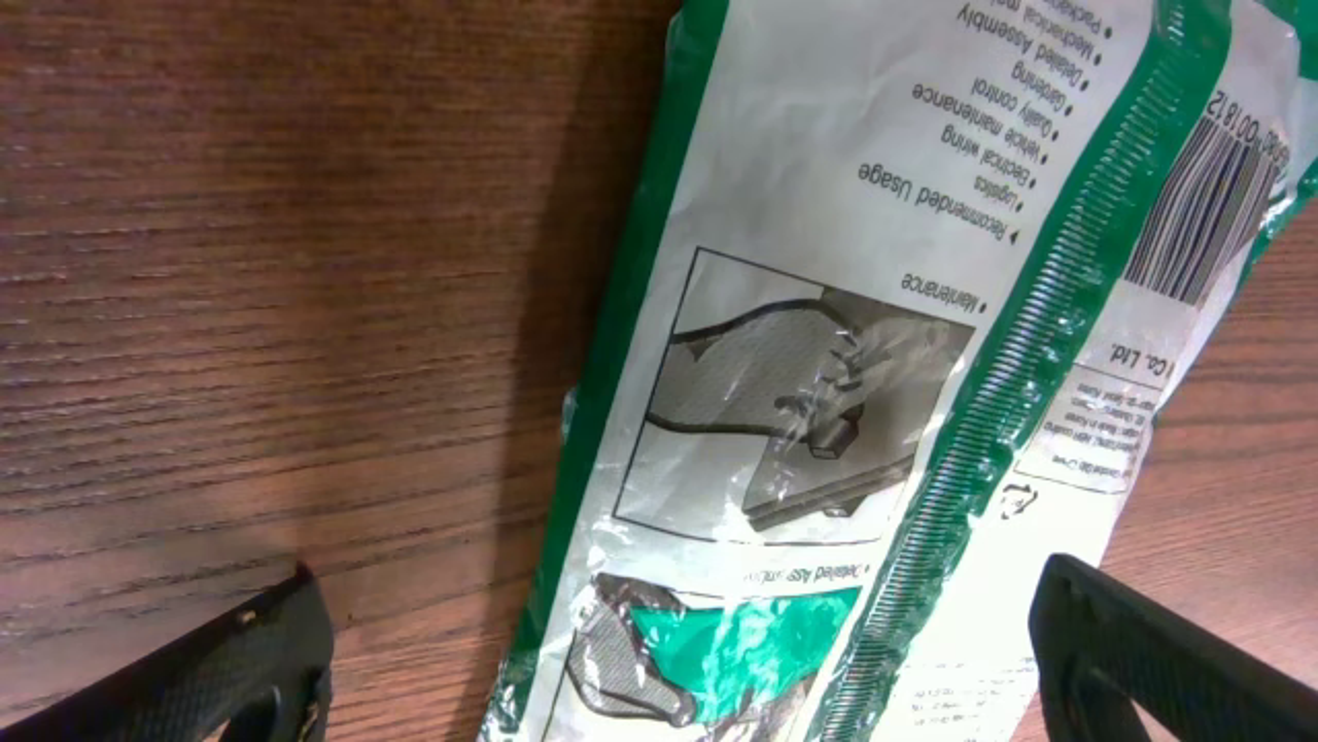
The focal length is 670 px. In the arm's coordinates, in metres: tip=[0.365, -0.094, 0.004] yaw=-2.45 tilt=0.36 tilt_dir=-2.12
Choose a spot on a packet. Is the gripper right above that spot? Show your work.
Packet: pixel (865, 392)
Going straight down, the gripper lands at: (646, 593)
Gap right in the picture ≈ 0.034 m
Gap up in the picture ≈ 0.027 m
Picture right, in the arm's axes = (cos(yaw), sin(yaw)) = (cos(-2.45), sin(-2.45)) = (-0.770, -0.638)
Picture up, in the arm's axes = (-sin(yaw), cos(yaw)) = (0.638, -0.770)
Move = gap right × picture right + gap up × picture up = 0.034 × (-0.770, -0.638) + 0.027 × (0.638, -0.770) = (-0.009, -0.042) m
Target = tip + move = (0.365, -0.094) + (-0.009, -0.042) = (0.356, -0.136) m
Length of the move = √((-0.009)² + (-0.042)²) = 0.043 m
Lined up (within 0.02 m)? 0.043 ≥ 0.02, so no
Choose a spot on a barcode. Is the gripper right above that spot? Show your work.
Barcode: pixel (1216, 174)
Going straight down, the gripper lands at: (646, 593)
Gap right in the picture ≈ 0.101 m
Gap up in the picture ≈ 0.059 m
Picture right, in the arm's axes = (cos(yaw), sin(yaw)) = (cos(-2.45), sin(-2.45)) = (-0.770, -0.638)
Picture up, in the arm's axes = (-sin(yaw), cos(yaw)) = (0.638, -0.770)
Move = gap right × picture right + gap up × picture up = 0.101 × (-0.770, -0.638) + 0.059 × (0.638, -0.770) = (-0.040, -0.110) m
Target = tip + move = (0.365, -0.094) + (-0.040, -0.110) = (0.325, -0.204) m
Length of the move = √((-0.040)² + (-0.110)²) = 0.117 m
Lined up (within 0.02 m)? 0.117 ≥ 0.02, so no
